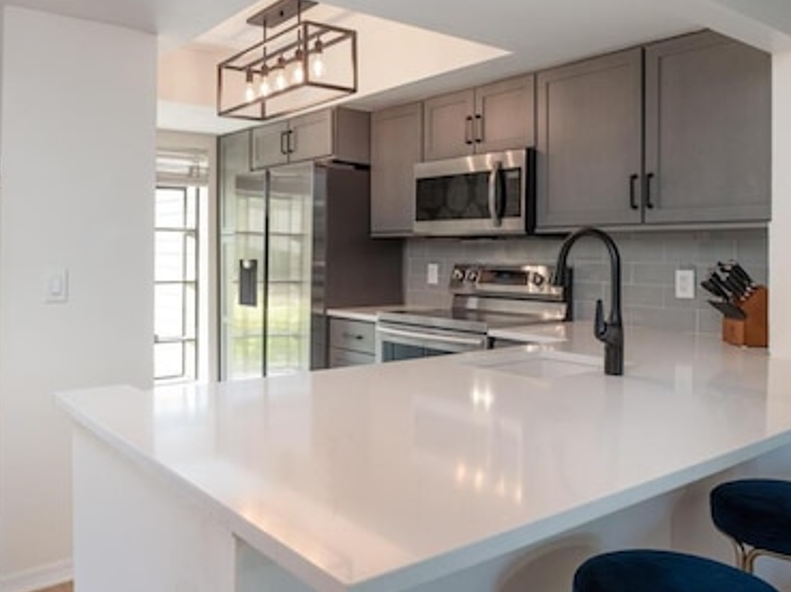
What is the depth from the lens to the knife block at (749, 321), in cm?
246.7
